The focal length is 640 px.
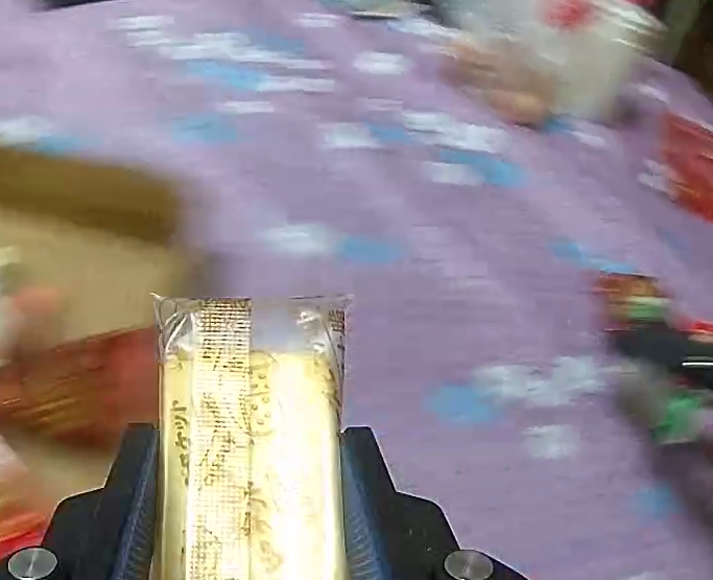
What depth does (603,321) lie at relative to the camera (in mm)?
349

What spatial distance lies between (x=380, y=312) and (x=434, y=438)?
0.07 m

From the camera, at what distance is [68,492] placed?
0.612 feet

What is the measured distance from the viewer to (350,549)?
0.10m

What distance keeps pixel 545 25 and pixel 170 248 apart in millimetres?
336

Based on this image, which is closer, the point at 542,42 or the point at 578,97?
the point at 542,42

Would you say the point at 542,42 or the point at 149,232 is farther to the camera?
the point at 542,42

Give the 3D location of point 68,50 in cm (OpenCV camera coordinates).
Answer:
(-18.3, -15.9, 37.0)

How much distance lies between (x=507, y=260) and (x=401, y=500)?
0.27 metres

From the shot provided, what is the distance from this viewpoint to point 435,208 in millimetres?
364

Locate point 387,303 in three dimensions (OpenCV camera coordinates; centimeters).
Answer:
(1.5, 0.6, 30.2)

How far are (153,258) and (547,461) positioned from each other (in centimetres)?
19.5

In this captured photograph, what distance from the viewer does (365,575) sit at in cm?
9.0

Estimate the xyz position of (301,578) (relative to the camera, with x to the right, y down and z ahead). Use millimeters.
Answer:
(-8, 48, 99)

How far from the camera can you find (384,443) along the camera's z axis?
24.9cm

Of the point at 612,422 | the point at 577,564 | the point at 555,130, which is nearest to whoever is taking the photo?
the point at 577,564

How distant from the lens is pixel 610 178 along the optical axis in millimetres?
469

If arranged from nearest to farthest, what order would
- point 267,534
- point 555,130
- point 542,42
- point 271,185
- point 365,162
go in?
point 267,534 → point 271,185 → point 365,162 → point 542,42 → point 555,130

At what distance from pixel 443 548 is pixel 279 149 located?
0.976 feet

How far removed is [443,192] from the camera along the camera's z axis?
37.6cm

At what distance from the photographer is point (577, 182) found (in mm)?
445

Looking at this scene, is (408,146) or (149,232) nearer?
(149,232)

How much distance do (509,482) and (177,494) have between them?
18.3 centimetres
